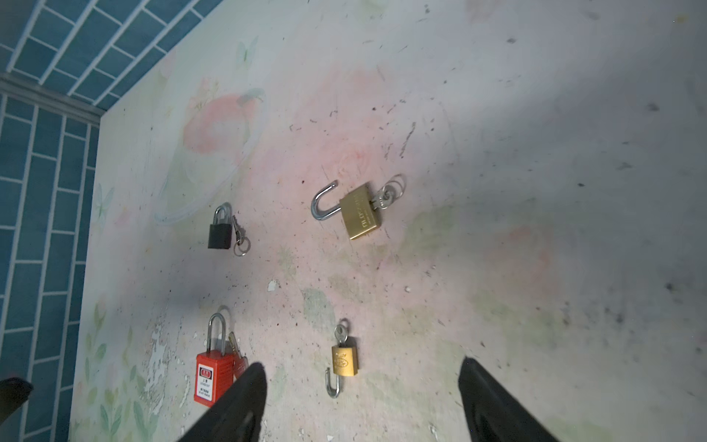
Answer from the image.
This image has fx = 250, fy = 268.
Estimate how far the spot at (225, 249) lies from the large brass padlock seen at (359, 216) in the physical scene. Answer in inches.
Straight line: 7.6 inches.
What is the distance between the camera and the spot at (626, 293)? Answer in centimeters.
Roughly 13.3 centimeters from the viewpoint.
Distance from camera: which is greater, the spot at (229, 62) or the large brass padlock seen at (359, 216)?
The spot at (229, 62) sits farther back.
